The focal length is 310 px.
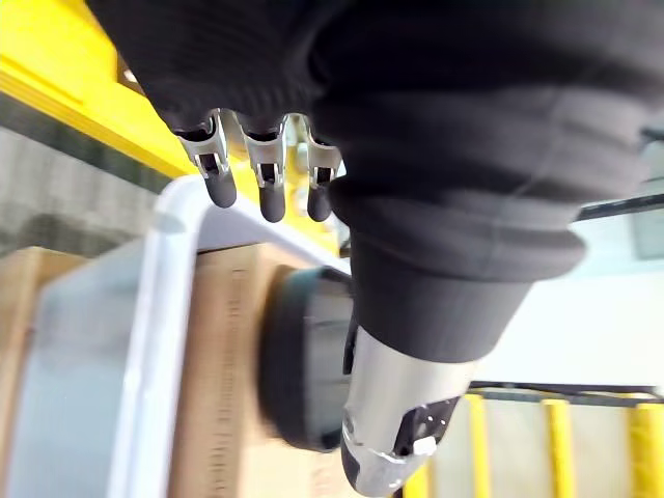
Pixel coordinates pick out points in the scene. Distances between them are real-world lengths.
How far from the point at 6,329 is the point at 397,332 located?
1.834 ft

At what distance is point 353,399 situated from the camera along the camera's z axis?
0.377 ft

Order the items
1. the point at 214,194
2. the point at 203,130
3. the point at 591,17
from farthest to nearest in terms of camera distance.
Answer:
the point at 214,194 → the point at 203,130 → the point at 591,17

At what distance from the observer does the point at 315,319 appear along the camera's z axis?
7.80 inches

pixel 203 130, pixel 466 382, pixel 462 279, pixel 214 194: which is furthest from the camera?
pixel 214 194

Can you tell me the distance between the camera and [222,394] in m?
0.199

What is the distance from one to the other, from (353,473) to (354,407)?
0.043m

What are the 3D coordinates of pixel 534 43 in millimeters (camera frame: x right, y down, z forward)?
(29, -32, 47)

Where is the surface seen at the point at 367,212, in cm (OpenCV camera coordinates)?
(0.6, -1.0, 6.3)

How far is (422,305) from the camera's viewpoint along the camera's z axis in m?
0.070

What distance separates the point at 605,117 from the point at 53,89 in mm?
627

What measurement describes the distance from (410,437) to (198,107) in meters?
0.121

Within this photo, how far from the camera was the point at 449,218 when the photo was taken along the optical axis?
5.6 centimetres

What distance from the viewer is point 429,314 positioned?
0.235 ft

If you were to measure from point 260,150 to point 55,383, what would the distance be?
34.8 centimetres

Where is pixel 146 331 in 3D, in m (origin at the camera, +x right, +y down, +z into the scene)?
(-0.127, 0.047, 0.207)

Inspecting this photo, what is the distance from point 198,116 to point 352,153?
58 millimetres

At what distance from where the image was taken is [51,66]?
0.404 m

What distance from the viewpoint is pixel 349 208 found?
6.6 centimetres

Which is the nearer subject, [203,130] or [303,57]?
[303,57]

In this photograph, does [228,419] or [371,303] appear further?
[228,419]

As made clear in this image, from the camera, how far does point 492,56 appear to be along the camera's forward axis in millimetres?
47
